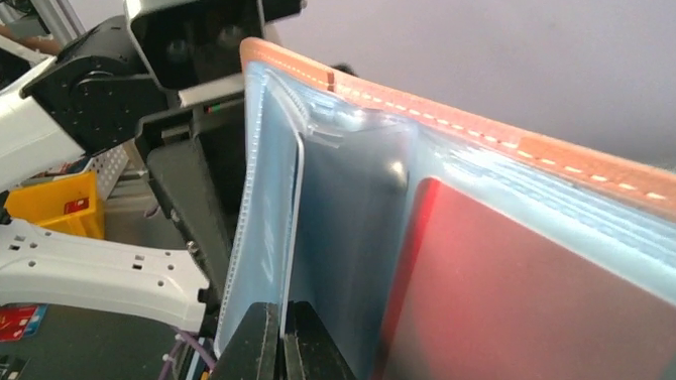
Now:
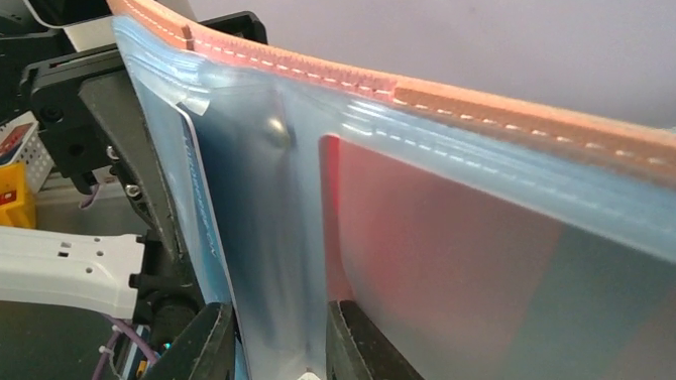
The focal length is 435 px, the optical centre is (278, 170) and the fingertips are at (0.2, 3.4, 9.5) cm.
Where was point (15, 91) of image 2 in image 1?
[116, 124]
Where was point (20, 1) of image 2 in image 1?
[127, 43]
